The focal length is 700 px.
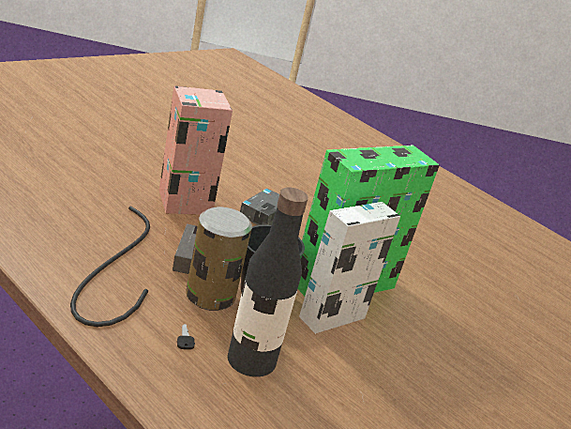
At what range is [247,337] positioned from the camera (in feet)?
2.62

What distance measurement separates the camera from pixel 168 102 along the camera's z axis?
146.4 centimetres

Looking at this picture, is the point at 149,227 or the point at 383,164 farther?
the point at 149,227

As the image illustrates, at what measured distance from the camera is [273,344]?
0.81 m

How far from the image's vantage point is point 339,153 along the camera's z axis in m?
0.90

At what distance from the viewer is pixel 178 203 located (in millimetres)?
1089

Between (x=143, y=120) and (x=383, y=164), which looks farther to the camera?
(x=143, y=120)

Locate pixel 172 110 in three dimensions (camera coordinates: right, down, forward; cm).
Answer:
(-17.0, -15.6, 107.0)

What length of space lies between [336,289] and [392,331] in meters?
0.12

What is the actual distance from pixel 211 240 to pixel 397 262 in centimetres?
30.0

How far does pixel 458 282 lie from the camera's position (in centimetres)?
110.6

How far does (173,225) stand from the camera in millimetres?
1068

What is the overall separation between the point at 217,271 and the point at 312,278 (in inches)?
4.86

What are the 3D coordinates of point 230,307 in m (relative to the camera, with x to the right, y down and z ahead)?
(-0.073, 0.122, 0.927)

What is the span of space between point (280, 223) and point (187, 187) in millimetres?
371

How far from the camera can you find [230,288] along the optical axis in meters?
0.90
